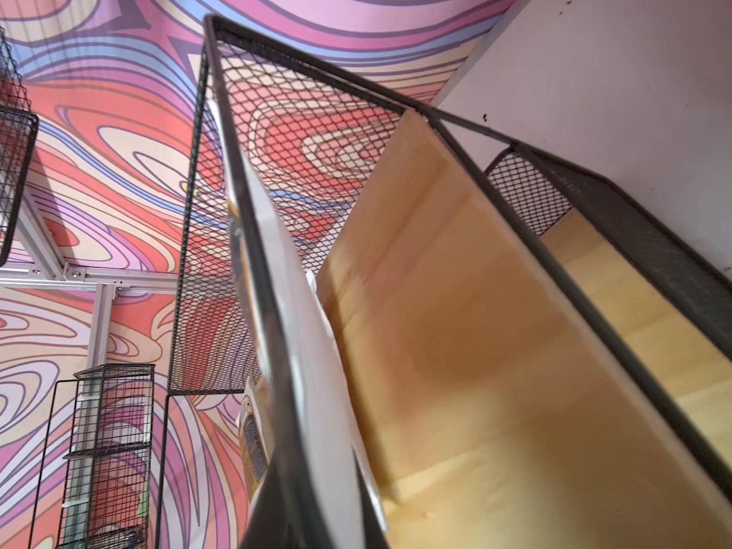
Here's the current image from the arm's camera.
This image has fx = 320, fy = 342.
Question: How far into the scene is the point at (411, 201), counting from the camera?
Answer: 13.5 cm.

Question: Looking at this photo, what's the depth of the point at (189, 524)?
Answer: 55.7 cm.

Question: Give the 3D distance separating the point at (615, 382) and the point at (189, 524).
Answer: 74.6 cm.

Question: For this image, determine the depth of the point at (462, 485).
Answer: 10.7 cm.

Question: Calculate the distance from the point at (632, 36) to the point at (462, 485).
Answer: 27.3 cm.

